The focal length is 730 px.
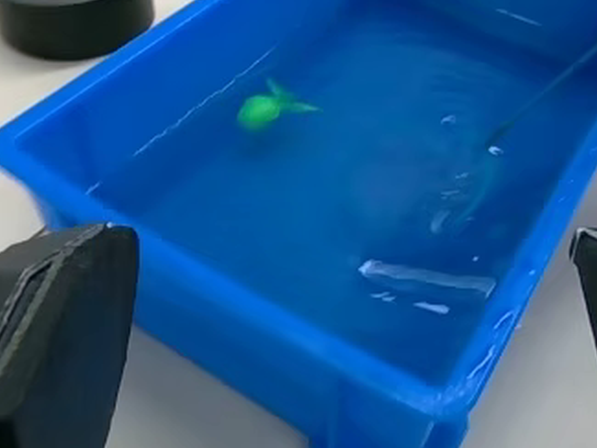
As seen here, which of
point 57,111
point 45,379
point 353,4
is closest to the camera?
point 45,379

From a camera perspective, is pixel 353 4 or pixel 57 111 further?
pixel 353 4

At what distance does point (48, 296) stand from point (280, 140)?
0.271 meters

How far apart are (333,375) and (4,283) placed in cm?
13.5

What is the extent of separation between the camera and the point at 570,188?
0.232m

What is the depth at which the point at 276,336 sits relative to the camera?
7.92 inches

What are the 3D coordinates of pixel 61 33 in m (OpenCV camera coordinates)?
(-0.122, -0.098, 0.375)

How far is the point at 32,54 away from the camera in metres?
0.388

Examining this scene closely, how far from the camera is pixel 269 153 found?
329 mm

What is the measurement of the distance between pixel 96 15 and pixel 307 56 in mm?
111

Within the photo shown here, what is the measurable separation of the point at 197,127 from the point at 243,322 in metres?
0.152

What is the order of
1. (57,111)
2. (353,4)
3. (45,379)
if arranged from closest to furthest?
(45,379)
(57,111)
(353,4)

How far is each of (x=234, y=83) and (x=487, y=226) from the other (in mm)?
142

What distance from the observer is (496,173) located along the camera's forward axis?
324 millimetres

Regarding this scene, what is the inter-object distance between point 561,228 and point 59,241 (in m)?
0.180

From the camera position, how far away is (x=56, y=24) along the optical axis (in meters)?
0.371

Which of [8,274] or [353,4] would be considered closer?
[8,274]

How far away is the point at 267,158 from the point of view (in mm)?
327

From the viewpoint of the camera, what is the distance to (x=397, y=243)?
0.293 meters

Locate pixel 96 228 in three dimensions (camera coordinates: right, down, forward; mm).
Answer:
(-24, 1, 86)

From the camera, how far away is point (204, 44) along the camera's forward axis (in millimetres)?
319

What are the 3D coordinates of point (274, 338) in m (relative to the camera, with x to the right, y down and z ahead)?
(-0.007, 0.032, 0.203)
